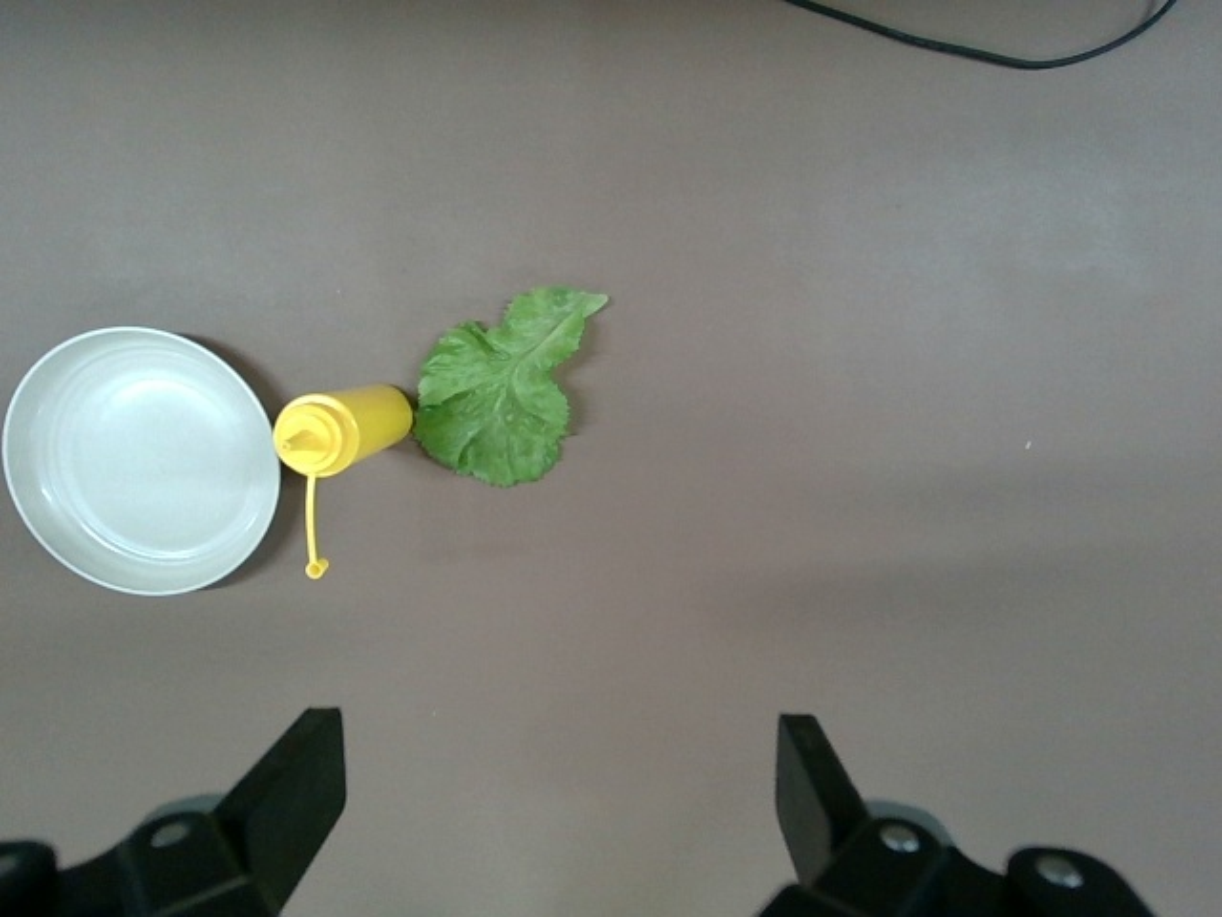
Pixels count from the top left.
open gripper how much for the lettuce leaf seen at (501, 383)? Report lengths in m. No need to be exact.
0.10

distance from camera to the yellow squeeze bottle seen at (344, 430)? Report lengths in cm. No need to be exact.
41

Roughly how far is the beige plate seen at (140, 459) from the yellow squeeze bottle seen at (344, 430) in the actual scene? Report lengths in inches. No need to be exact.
10

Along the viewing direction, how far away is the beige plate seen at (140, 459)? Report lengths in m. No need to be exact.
0.55

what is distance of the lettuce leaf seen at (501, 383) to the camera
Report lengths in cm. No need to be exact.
53

